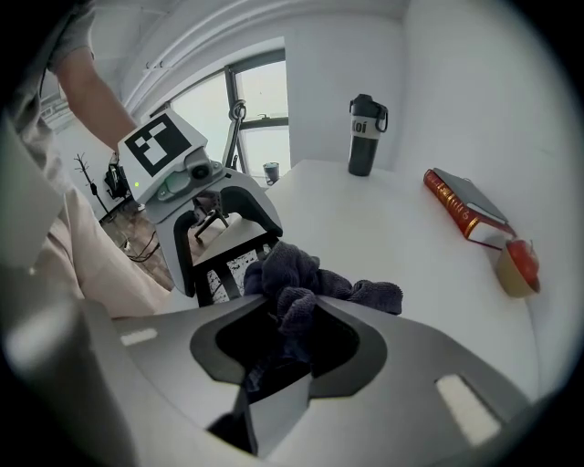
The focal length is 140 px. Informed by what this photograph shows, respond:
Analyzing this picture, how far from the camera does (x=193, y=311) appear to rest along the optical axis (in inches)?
2.40

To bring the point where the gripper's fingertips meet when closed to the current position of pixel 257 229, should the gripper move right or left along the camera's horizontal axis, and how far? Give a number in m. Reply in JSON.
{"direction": "left", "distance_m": 0.049}

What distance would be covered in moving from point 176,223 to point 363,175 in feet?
1.424

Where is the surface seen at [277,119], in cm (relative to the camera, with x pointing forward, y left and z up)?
(144.3, 18.2, 135.1)

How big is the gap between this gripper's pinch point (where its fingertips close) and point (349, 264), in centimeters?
9.6

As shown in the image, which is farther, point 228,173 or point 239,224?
point 239,224

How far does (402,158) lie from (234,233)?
1286 millimetres

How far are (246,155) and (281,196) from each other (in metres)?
2.089

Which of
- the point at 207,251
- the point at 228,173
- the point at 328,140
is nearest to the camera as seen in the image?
the point at 228,173

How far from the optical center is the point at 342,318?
0.067m

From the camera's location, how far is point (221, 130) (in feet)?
5.496

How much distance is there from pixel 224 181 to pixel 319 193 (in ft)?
0.666

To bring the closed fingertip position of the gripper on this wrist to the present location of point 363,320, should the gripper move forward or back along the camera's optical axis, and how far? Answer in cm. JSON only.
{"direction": "back", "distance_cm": 4.6}

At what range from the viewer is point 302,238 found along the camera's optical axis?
201mm

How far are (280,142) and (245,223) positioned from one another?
5.953 feet

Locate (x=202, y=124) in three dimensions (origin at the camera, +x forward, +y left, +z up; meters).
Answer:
(1.670, 1.462, 1.688)

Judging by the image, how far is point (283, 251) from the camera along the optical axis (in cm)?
11.2

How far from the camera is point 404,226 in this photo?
0.204 m

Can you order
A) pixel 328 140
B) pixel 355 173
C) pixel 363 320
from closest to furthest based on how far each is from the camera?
pixel 363 320 < pixel 355 173 < pixel 328 140

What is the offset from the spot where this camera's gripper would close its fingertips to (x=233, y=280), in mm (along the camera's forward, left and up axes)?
(38, 61, -6)

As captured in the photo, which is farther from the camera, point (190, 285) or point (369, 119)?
point (369, 119)

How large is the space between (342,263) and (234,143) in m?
1.131

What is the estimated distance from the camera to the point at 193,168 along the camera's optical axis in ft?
0.375

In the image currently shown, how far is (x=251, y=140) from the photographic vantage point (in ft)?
5.741

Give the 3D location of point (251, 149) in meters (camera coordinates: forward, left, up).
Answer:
(1.852, 0.616, 1.194)

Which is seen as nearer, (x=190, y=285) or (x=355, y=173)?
(x=190, y=285)

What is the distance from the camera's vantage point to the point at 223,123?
1591 millimetres
